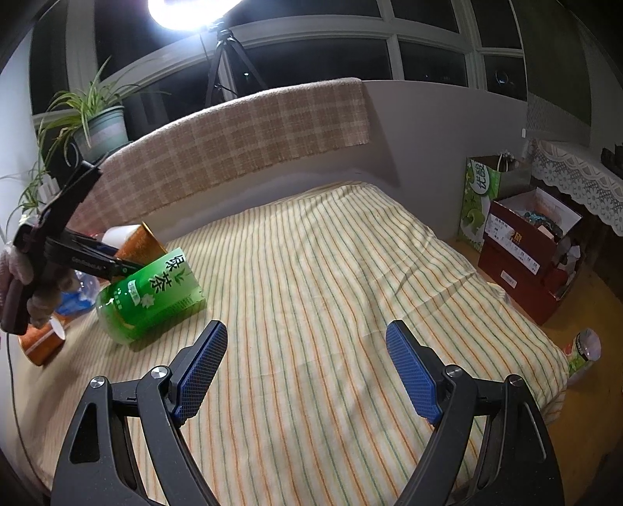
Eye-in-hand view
**How far does the camera sit from the point at 123,282? Round it.**
7 inches

**Distance from camera: which is greater, the point at 328,307 or the point at 135,144?**
The point at 135,144

**Depth of the point at 482,326 from the viewer? Round it.**
6 inches

**What's the z-distance of the point at 325,191 from the camera? Round it.**
15 inches

